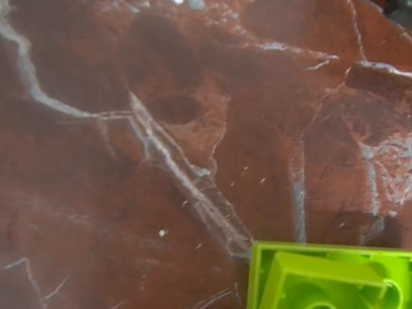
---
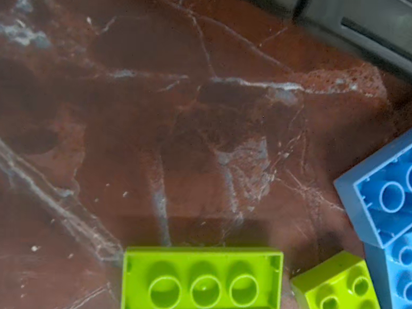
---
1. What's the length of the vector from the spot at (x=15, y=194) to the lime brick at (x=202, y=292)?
0.08m.
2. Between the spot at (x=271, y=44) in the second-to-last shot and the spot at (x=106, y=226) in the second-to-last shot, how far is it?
0.08m.
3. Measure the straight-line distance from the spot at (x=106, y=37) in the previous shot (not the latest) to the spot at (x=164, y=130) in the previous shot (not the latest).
0.03m.
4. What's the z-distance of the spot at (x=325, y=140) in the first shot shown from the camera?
0.13m.
